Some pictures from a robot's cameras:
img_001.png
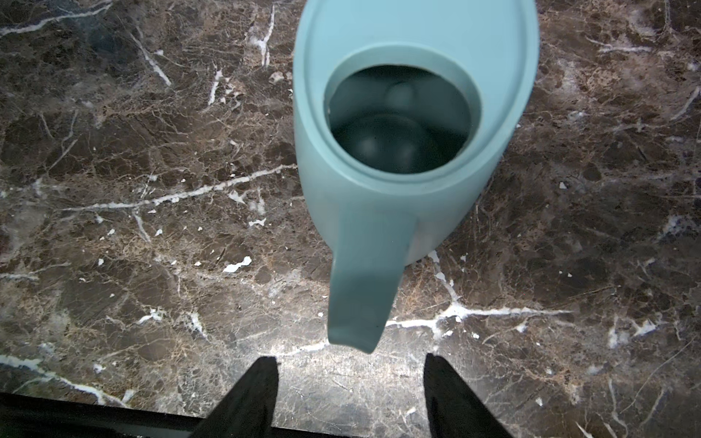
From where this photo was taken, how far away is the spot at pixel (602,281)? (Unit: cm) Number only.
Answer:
22.3
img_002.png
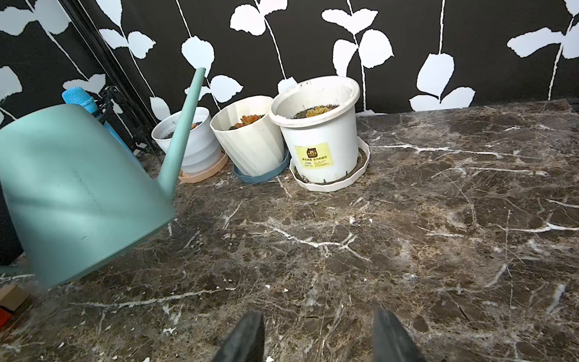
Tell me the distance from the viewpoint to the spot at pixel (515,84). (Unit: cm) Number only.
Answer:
52.0
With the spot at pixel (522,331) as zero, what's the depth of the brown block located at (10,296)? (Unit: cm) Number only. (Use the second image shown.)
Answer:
25.0
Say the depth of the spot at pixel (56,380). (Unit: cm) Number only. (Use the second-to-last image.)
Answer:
24.9
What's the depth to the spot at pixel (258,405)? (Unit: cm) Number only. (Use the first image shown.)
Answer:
7.5
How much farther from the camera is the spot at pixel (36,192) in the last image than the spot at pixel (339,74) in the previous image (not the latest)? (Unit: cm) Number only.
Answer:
20.2
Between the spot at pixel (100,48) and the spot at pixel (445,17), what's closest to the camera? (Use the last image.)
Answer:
spot at pixel (445,17)
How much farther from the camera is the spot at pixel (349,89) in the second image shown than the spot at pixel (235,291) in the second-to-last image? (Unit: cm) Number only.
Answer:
22.5
